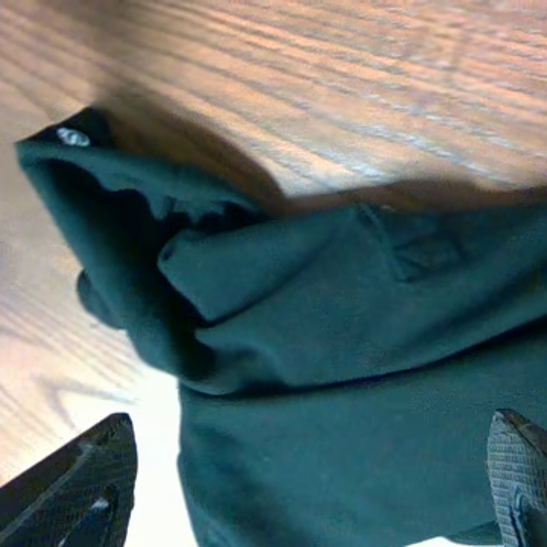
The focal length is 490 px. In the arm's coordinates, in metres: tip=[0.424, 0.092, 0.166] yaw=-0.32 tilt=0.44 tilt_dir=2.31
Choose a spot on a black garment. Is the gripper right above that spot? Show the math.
Black garment: pixel (359, 324)
Going straight down, the gripper lands at: (425, 294)
Error right in the picture ≈ -0.028 m
Error up in the picture ≈ -0.017 m
Picture right, in the arm's axes = (cos(yaw), sin(yaw)) = (cos(-0.32), sin(-0.32)) = (0.949, -0.315)
Picture up, in the arm's axes = (-sin(yaw), cos(yaw)) = (0.315, 0.949)
Move = error right × picture right + error up × picture up = -0.028 × (0.949, -0.315) + (-0.017) × (0.315, 0.949) = (-0.032, -0.007) m
New position = tip + move = (0.424, 0.092) + (-0.032, -0.007) = (0.392, 0.085) m
Length of the move = √((-0.032)² + (-0.007)²) = 0.033 m
Lined up (within 0.02 m)? 0.033 ≥ 0.02, so no
